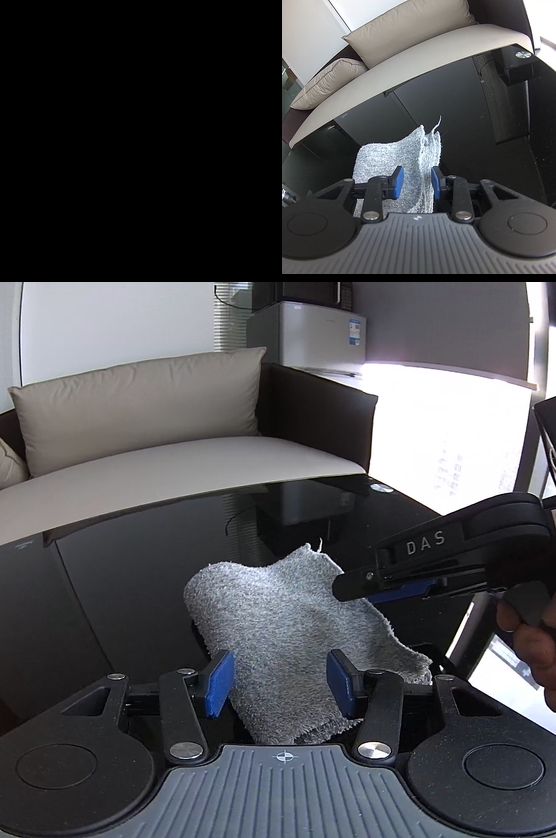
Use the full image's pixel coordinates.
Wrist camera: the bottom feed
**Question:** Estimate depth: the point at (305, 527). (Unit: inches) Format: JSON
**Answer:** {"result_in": 14.8}

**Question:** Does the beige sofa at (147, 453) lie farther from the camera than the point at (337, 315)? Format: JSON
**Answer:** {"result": false}

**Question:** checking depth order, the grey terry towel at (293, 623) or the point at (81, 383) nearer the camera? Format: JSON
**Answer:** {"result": "grey terry towel at (293, 623)"}

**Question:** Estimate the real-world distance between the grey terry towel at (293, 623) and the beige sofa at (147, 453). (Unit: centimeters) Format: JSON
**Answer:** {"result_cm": 90.6}

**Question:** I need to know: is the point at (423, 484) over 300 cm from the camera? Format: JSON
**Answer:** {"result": false}

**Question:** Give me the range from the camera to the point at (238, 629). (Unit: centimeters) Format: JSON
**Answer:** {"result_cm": 19.3}

